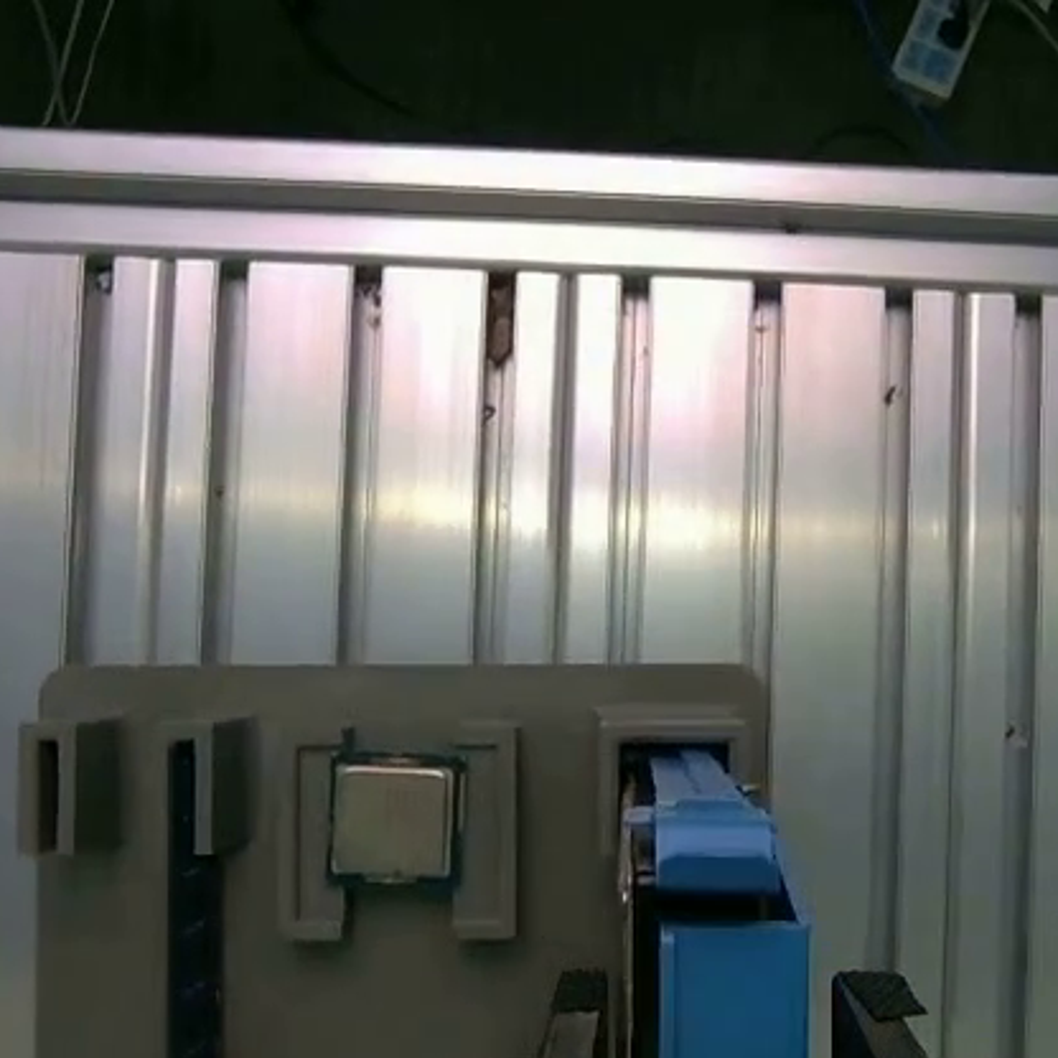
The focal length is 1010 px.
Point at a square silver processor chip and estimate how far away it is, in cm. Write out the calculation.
Location: (395, 807)
Edge pixels: (395, 759), (395, 883)
Apparent span = 883 − 759 = 124 px
Actual span ≈ 3.4 cm
Depth = focal length × actual span / apparent span = 1010 × 3.4 / 124 = 27.7 cm
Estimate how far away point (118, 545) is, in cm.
29.6
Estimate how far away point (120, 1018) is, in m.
0.283
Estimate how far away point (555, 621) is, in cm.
29.9
